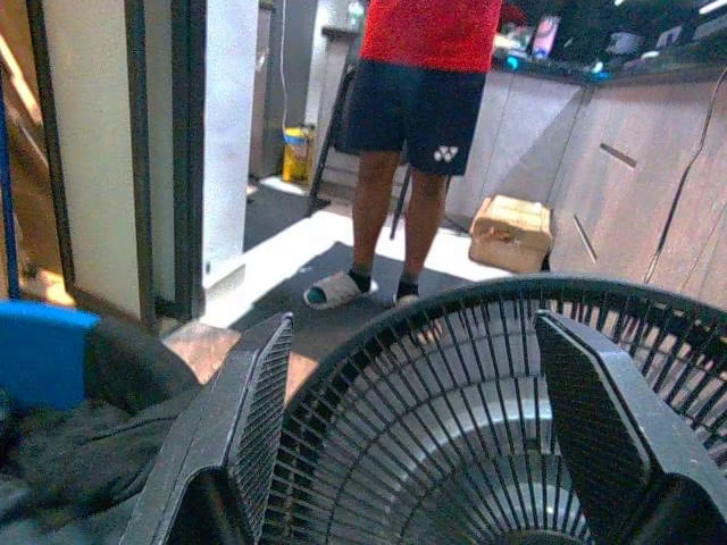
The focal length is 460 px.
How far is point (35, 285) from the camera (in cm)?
123.8
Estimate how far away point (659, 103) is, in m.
1.006
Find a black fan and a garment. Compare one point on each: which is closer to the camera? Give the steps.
Black fan: at (415, 442), depth: about 22.5 cm
Garment: at (435, 34), depth: about 105.4 cm
Depths: 22.5 < 105.4
Closer to the camera: black fan
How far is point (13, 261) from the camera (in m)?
1.132
